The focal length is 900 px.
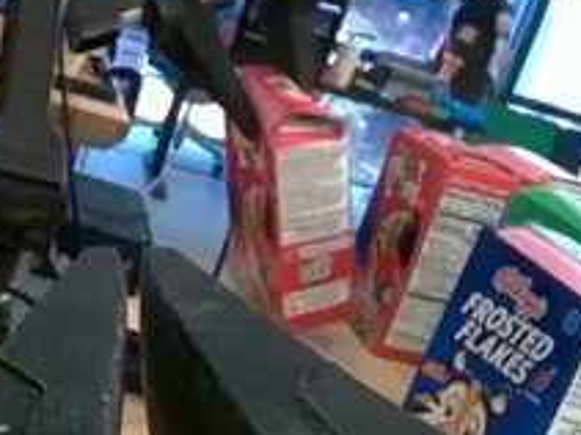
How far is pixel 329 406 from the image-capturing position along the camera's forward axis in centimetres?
7.1

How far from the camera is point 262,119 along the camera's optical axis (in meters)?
0.467

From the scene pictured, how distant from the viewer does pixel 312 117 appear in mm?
469

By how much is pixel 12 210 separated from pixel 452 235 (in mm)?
300

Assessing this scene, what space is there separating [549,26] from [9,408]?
514.9 centimetres

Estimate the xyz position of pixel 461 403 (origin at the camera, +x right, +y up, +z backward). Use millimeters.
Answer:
(56, -64, -342)

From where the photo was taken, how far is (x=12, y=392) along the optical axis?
0.068 meters

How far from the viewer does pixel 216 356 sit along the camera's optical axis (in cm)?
7.8

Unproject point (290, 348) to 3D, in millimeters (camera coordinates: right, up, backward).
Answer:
(-1, -11, -81)

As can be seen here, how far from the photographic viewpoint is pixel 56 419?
64 millimetres

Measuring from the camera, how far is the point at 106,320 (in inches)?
3.26

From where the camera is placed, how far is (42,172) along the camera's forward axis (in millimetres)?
629

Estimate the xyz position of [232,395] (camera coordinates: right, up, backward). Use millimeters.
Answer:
(-5, -14, -72)

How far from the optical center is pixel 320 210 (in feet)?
1.578
